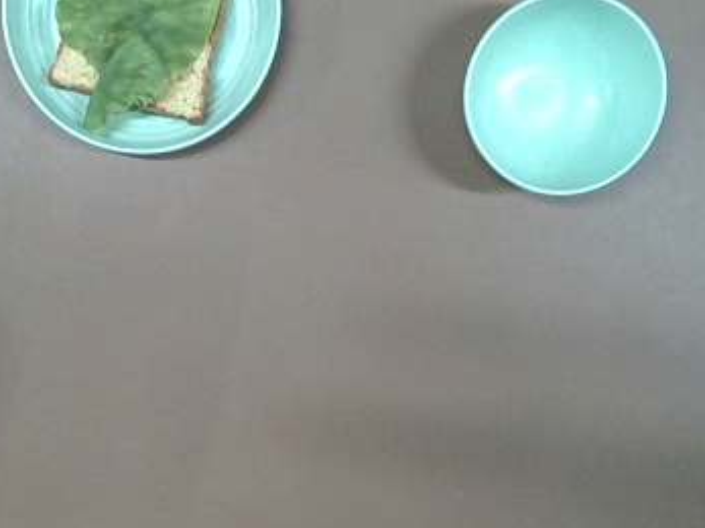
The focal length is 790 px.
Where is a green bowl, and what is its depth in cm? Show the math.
Location: (567, 82)
Edges: (464, 92), (665, 92)
Size in the image = 665 - 464 = 201 px
True size ≈ 13.3 cm
Depth = focal length * true size / size in the image = 790 * 13.3 / 201 = 52.3 cm
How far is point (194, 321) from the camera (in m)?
0.61
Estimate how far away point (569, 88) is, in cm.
56.5
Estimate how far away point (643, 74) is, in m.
0.53
